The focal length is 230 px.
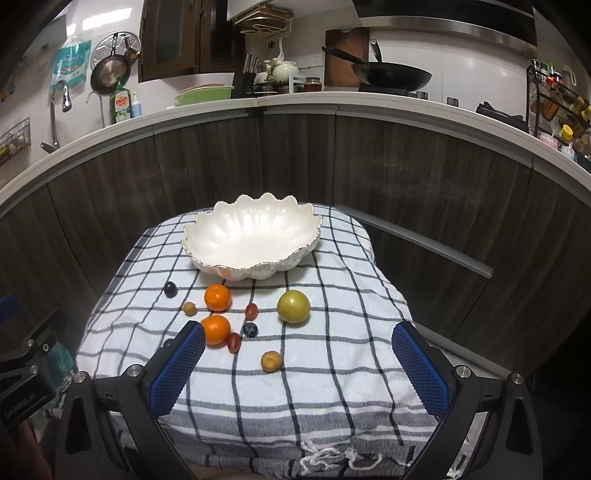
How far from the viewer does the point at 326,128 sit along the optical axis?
2.126 ft

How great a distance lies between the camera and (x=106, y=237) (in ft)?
1.791

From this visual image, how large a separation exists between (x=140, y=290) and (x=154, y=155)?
1.558 feet

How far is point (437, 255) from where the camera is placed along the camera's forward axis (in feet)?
1.928

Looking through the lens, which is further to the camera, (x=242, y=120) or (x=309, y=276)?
(x=242, y=120)

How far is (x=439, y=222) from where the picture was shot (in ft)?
1.791

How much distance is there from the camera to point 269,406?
217mm

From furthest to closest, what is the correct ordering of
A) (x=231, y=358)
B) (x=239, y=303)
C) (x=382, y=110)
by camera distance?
(x=382, y=110) > (x=239, y=303) > (x=231, y=358)

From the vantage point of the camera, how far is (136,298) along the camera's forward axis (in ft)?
1.143

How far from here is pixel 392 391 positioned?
0.677 ft

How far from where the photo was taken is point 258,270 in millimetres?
338

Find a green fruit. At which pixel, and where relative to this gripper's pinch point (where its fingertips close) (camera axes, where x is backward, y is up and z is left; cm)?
[293,306], offset (-17.2, -3.4, 0.8)

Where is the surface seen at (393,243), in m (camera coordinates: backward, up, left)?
(-0.680, 0.034, -0.302)

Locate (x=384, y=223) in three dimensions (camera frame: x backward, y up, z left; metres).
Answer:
(-0.677, 0.095, -0.268)

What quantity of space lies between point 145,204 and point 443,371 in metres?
0.825

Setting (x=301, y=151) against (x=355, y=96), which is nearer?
(x=355, y=96)

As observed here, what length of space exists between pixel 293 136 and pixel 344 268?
1.887 feet

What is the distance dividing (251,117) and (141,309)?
0.807 m
